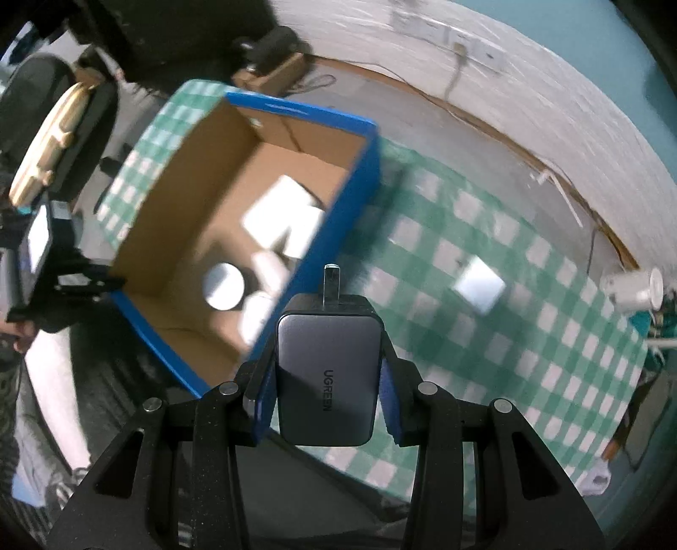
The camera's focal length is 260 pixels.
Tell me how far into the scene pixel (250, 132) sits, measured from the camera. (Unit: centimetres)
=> around 34.6 centimetres
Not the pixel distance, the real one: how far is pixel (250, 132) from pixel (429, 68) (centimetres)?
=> around 64.5 centimetres
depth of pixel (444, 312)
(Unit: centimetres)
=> around 28.5 centimetres
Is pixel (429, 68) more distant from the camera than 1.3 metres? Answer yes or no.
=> no
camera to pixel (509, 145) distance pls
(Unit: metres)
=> around 0.632 metres
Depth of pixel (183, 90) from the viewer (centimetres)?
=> around 41.8 centimetres
